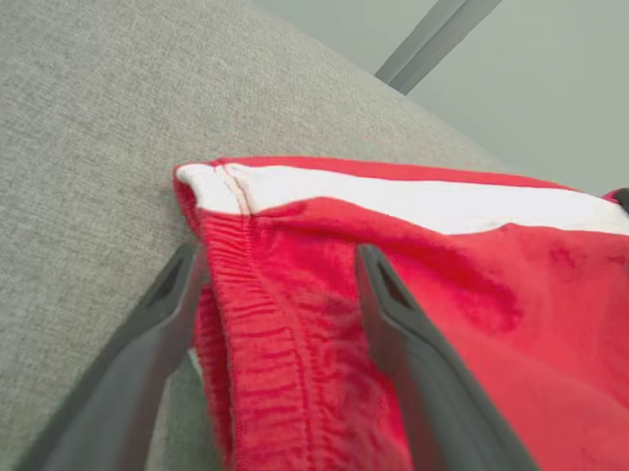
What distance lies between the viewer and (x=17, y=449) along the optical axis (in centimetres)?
7.5

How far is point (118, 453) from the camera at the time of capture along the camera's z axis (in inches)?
2.24

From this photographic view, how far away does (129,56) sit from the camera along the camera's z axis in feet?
0.499

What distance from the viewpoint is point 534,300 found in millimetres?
185

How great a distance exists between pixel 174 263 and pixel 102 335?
0.097 feet

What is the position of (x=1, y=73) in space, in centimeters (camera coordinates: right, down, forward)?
(-10.3, -5.4, 11.4)

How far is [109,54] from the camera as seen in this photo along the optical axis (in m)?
0.146

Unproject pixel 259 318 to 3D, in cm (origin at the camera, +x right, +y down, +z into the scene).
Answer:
(-1.5, 2.3, 10.5)

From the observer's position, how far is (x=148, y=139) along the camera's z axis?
0.136 meters

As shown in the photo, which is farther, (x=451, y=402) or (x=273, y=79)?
(x=273, y=79)

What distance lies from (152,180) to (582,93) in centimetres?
74.1

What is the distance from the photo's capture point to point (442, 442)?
6.5 centimetres

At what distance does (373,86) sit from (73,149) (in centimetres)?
23.3

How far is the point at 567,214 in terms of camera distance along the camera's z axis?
0.751ft

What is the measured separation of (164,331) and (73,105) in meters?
0.098

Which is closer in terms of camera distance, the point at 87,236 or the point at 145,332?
the point at 145,332

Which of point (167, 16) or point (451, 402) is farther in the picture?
point (167, 16)
